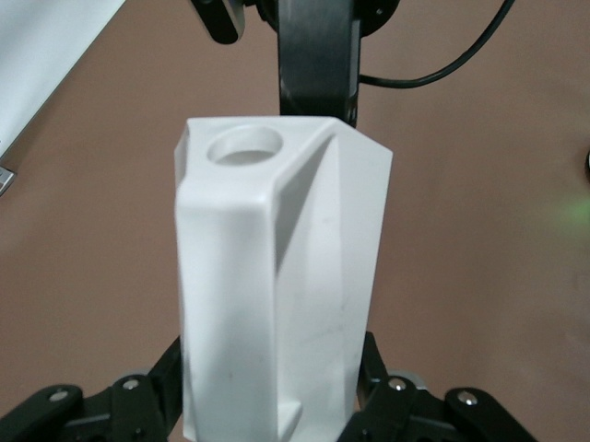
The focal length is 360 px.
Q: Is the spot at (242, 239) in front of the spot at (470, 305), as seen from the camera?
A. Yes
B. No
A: A
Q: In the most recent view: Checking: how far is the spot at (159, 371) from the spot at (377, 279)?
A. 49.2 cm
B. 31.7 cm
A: A
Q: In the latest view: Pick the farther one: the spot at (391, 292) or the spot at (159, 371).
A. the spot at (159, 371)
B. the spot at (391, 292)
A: B
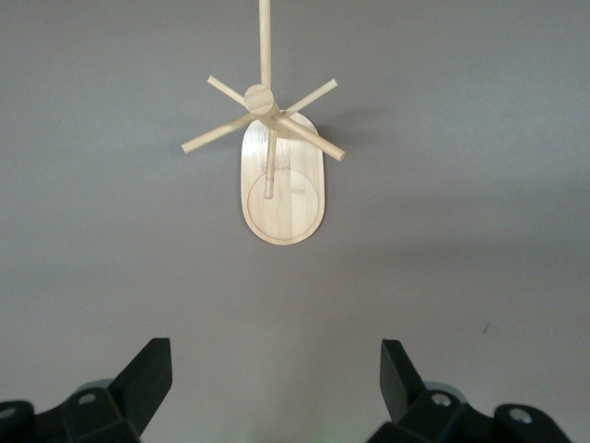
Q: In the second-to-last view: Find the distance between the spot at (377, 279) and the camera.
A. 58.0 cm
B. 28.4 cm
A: A
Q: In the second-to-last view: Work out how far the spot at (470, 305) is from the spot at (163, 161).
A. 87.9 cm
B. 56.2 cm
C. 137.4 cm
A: B
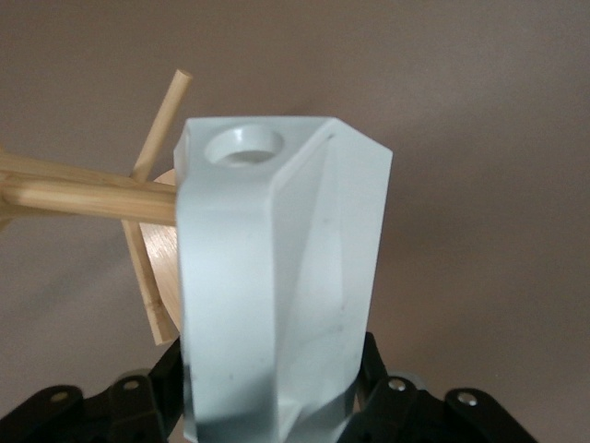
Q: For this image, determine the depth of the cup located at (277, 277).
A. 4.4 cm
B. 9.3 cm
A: B
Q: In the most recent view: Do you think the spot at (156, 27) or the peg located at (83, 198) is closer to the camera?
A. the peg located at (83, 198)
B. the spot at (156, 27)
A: A
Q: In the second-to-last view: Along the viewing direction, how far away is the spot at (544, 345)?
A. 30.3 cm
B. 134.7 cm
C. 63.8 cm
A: C
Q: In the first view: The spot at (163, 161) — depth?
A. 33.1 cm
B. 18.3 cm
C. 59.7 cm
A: C
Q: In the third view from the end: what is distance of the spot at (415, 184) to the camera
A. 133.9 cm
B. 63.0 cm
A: B
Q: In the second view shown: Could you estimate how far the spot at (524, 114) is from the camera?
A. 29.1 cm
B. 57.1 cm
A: B
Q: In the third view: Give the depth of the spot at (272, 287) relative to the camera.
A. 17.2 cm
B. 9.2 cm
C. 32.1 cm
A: B
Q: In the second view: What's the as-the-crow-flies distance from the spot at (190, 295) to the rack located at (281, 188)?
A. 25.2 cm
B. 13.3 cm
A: A
